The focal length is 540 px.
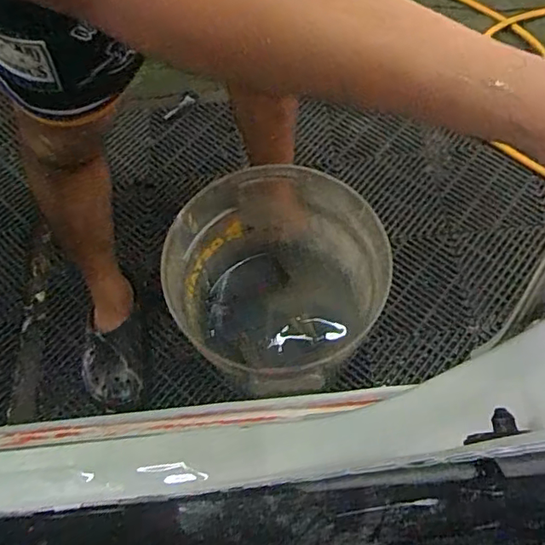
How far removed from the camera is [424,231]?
106.5cm

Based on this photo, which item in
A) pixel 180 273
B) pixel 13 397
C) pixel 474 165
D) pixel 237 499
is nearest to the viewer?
pixel 237 499

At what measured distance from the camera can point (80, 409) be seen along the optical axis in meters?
0.895

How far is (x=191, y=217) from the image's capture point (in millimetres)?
786

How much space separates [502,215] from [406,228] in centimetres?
19.9

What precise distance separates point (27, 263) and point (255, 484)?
73.2cm

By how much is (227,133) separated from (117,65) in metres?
0.674

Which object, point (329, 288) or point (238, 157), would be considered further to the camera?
point (238, 157)

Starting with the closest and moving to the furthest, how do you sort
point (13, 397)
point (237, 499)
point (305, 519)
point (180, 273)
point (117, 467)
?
point (305, 519)
point (237, 499)
point (117, 467)
point (180, 273)
point (13, 397)

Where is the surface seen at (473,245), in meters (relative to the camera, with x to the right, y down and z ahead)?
(0.392, -0.052, 1.056)

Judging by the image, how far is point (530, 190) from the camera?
1104 mm

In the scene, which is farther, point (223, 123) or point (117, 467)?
point (223, 123)

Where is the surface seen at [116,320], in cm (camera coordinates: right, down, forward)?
(-27.1, 8.3, 94.1)

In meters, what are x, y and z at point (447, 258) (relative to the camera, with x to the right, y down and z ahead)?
(0.336, -0.027, 1.042)

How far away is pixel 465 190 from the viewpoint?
111.4 centimetres

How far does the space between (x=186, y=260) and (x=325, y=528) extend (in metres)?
0.452

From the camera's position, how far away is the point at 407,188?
111.0 centimetres

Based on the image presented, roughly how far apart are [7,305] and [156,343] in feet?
0.972

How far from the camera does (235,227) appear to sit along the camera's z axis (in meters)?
0.884

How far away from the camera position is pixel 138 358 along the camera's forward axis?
93.7 centimetres

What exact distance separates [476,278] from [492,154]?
297 millimetres

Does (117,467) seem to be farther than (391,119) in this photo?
No

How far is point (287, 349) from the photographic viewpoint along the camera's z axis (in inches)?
35.31
